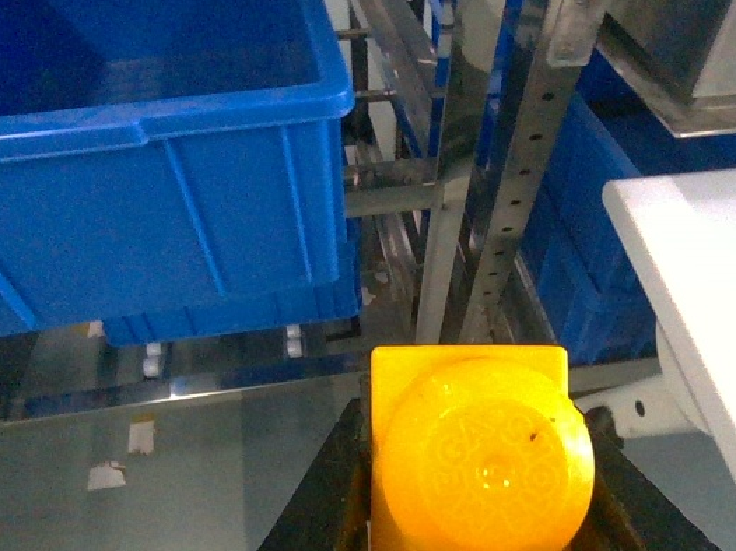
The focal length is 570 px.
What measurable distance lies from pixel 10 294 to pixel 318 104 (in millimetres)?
232

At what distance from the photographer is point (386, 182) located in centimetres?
55.6

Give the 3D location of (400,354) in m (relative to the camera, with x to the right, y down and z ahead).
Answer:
(0.005, 0.012, 0.086)

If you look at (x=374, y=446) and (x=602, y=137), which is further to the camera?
(x=602, y=137)

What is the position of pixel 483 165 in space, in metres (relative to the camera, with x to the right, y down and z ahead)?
(0.125, -0.119, 0.612)

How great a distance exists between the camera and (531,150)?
560mm

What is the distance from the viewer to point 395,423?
7.6 cm

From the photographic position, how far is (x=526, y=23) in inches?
18.50

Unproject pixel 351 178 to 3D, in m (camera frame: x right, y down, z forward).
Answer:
(-0.015, -0.094, 0.553)

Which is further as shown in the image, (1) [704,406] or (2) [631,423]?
(2) [631,423]

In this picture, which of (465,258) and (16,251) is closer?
(16,251)

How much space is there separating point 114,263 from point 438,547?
1.138 feet

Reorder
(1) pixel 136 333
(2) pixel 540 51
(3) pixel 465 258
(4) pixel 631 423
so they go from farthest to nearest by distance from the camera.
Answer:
(1) pixel 136 333 → (3) pixel 465 258 → (4) pixel 631 423 → (2) pixel 540 51

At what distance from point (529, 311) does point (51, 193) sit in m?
0.664

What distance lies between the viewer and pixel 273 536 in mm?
68

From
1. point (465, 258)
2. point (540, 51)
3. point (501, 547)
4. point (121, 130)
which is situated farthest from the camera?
point (465, 258)

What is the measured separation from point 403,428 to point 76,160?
292 mm

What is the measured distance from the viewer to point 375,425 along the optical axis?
0.082 m

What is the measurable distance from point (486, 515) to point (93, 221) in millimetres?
328

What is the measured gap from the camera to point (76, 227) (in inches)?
13.39

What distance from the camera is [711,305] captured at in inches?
15.45

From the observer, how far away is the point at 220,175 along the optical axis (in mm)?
332

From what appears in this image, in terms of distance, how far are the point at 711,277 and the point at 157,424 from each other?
985mm
